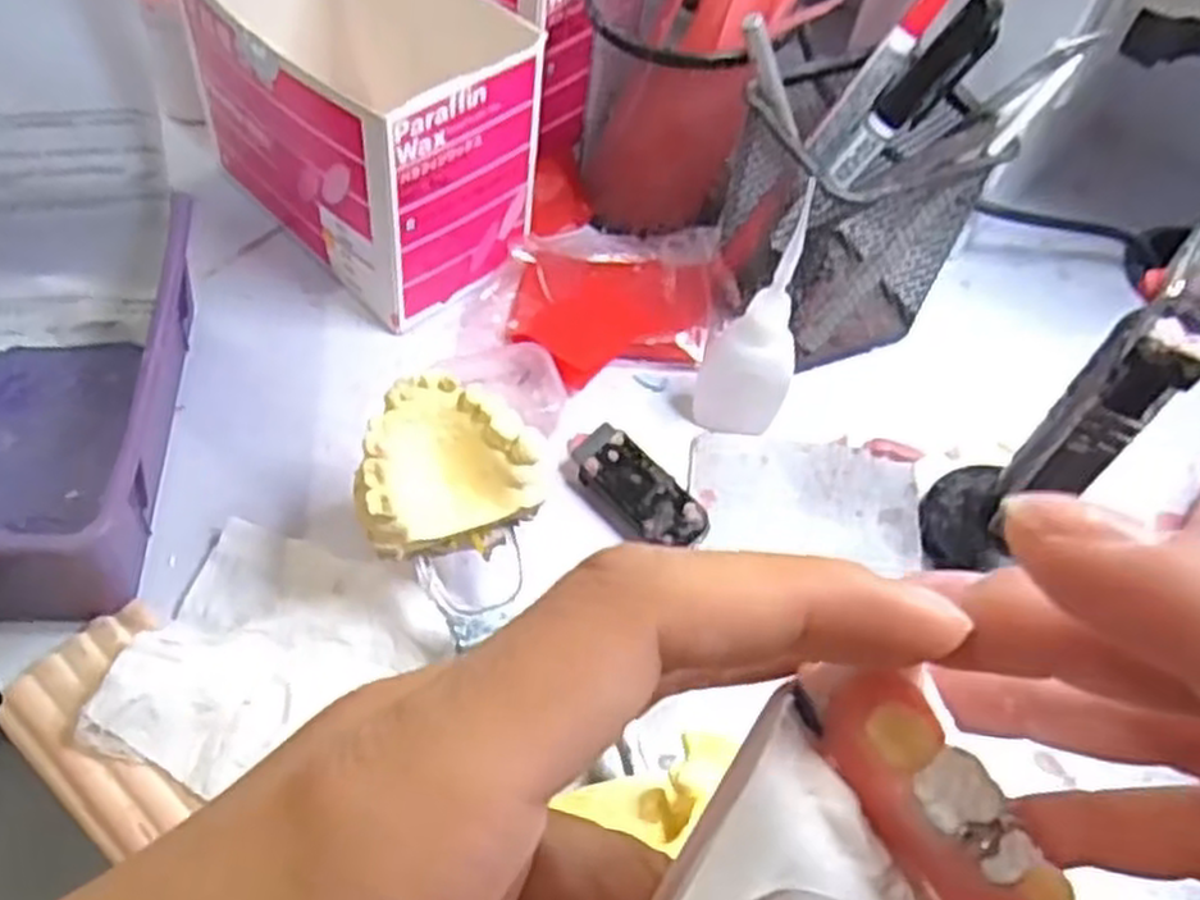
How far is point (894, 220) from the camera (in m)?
0.353
